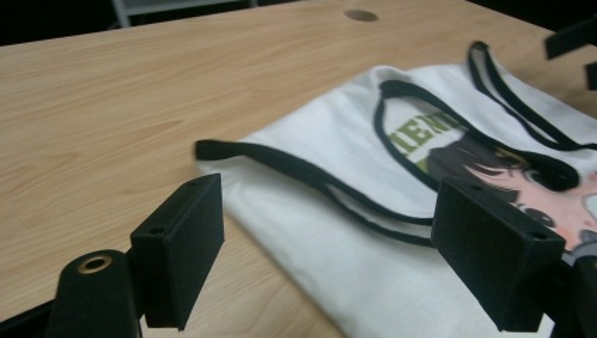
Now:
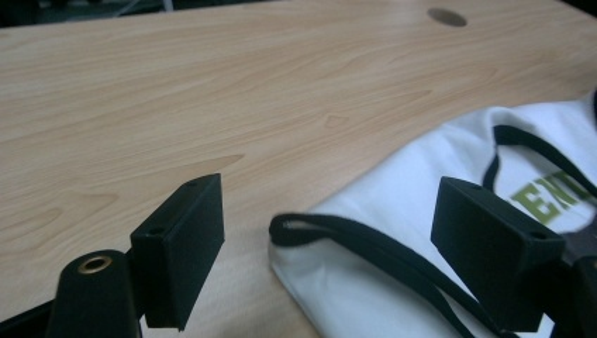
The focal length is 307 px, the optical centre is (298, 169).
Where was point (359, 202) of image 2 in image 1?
[267, 135]
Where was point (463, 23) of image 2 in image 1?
[375, 18]
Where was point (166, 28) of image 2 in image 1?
[117, 41]
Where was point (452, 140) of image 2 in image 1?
[348, 93]
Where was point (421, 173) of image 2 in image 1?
[323, 118]
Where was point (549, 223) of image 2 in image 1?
[424, 143]
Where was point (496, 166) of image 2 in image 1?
[382, 108]
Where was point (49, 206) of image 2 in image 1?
[21, 165]
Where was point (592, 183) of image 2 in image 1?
[461, 116]
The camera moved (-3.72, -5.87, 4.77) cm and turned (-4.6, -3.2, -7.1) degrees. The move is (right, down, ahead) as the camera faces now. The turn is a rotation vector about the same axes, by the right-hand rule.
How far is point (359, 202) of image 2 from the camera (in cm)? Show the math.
Same point in image 1: (267, 135)
Lens distortion: small
With the camera's turn undone = (267, 135) rotated by (4.6, 3.2, 7.1) degrees = (290, 107)
Disparity in y = 107 - 202 = -95 px
Pixels from centre = 107 - 169 = -62 px
Depth = (focal length * move down - pixels from centre * move ahead) / disparity = (307 * (-5.87) - (-62) * 4.77) / (-95) = (-1802.09 - (-295.74)) / (-95) = -1506.35 / (-95) = 15.9 cm
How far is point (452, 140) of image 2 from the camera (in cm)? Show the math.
Same point in image 1: (348, 93)
Lens distortion: small
With the camera's turn undone = (348, 93) rotated by (4.6, 3.2, 7.1) degrees = (378, 73)
Disparity in x = 378 - 452 = -74 px
Pixels from centre = 378 - 298 = 80 px
Depth = (focal length * move right - pixels from centre * move ahead) / disparity = (307 * (-3.72) - 80 * 4.77) / (-74) = (-1142.04 - 381.6) / (-74) = -1523.64 / (-74) = 20.6 cm
